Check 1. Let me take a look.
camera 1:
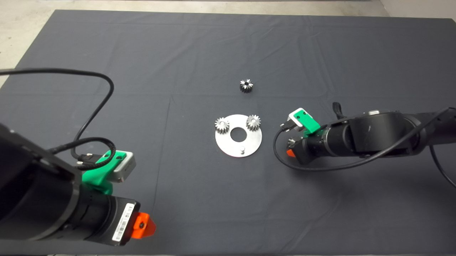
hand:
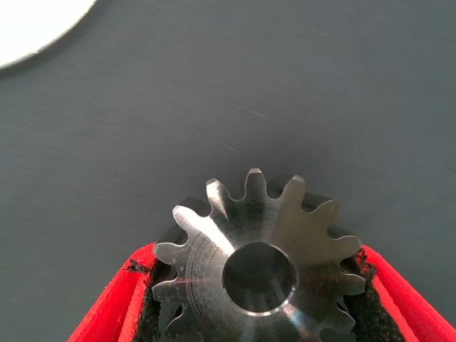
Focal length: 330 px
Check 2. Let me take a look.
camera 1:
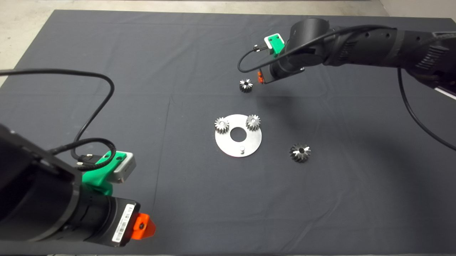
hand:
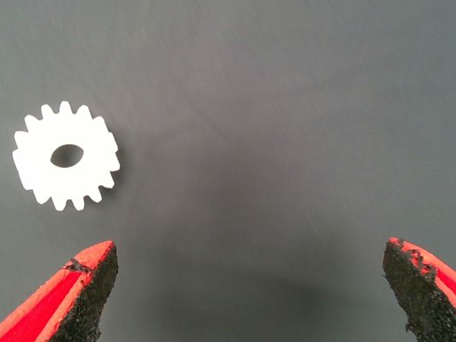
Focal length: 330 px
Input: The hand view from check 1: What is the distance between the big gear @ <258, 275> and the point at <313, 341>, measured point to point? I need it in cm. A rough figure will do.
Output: 2 cm
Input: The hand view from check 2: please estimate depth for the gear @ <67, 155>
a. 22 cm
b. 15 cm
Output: b
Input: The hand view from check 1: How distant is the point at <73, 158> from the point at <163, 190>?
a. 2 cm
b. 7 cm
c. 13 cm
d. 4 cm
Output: d
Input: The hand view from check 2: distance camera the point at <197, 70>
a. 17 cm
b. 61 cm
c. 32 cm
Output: a
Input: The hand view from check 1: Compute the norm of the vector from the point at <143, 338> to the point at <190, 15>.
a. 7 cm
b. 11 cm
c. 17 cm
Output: b
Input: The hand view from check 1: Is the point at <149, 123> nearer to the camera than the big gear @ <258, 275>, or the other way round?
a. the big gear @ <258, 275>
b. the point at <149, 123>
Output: a
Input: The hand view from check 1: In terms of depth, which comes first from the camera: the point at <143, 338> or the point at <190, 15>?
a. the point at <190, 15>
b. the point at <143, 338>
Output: b
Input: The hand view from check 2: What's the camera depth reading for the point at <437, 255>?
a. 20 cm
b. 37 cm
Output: a
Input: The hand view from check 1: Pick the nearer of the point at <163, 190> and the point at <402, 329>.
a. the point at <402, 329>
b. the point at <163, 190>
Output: a
